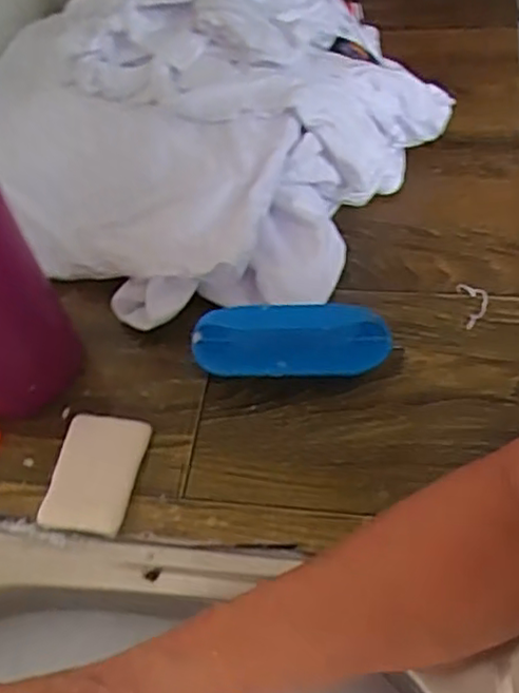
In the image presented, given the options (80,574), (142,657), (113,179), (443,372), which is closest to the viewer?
(142,657)

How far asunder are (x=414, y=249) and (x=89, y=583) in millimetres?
326

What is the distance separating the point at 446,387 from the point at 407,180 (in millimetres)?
197

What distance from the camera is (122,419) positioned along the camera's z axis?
46.2 centimetres

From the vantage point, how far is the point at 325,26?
1.759ft

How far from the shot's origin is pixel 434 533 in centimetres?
33.1

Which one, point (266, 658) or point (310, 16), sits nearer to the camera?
point (266, 658)

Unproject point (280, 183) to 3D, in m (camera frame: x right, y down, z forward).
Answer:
(0.014, -0.113, 0.493)

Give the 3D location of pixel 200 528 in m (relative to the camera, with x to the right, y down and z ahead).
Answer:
(-0.035, 0.110, 0.419)

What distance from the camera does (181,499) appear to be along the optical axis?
0.432 meters

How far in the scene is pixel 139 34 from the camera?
52.9 centimetres

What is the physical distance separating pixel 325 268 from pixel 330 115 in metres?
0.105

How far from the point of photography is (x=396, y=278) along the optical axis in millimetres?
515

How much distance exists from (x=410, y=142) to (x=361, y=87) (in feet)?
0.256

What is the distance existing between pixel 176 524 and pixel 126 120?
0.293 meters

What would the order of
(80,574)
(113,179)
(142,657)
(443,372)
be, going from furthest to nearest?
(113,179) → (443,372) → (80,574) → (142,657)

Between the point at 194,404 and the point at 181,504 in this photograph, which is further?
the point at 194,404

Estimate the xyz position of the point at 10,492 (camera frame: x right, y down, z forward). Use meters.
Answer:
(-0.158, 0.093, 0.447)

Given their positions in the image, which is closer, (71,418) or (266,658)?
(266,658)

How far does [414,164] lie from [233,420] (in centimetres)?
27.9

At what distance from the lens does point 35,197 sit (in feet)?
1.758

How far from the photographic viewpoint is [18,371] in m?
0.459

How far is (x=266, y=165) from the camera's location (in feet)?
1.589
